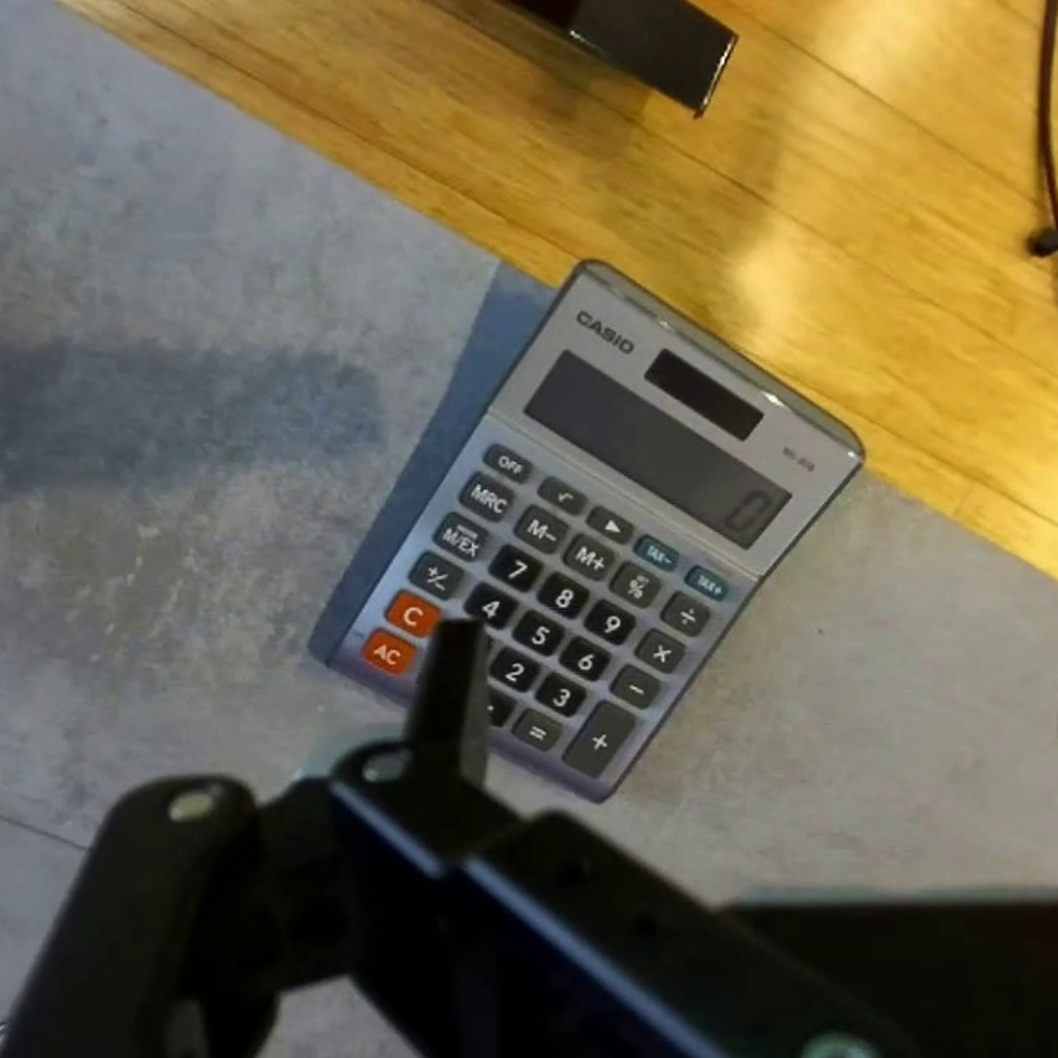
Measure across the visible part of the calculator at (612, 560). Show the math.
Real size: about 10.1 cm
Edge pixels: (456, 455), (723, 634)
Size in the image = sqrt((723 - 456)^2 + (634 - 455)^2) = 321 px
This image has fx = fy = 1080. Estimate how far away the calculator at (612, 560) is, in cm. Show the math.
Depth = focal length * real size / size in the image = 1080 * 10.1 / 321 = 34.0 cm
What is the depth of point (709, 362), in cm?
30.9
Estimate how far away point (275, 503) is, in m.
0.324
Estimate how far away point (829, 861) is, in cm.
38.6
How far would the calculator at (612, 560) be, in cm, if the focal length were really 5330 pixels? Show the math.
Depth = focal length * real size / size in the image = 5330 * 10.1 / 321 = 167.7 cm
